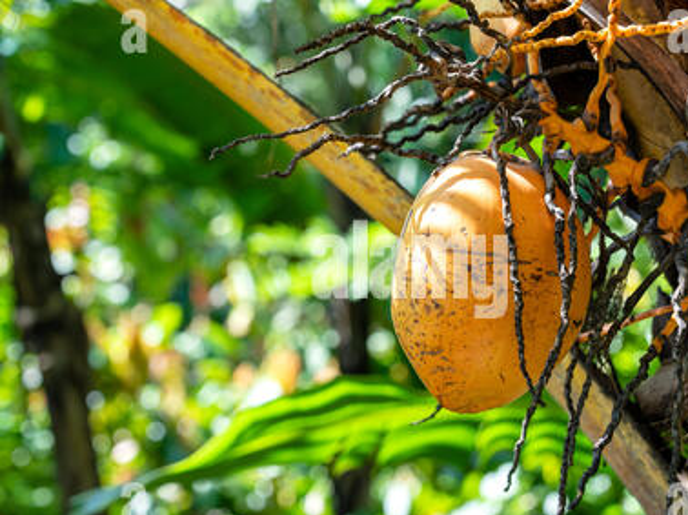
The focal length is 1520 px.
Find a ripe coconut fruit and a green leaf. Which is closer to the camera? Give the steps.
Ripe coconut fruit: pixel (481, 282), depth ~ 122.5 cm
Green leaf: pixel (341, 435), depth ~ 209.2 cm
Compare the depths: 122.5 < 209.2
Closer: ripe coconut fruit
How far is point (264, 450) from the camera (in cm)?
200.7
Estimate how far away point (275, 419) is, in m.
1.952
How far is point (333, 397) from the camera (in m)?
1.942
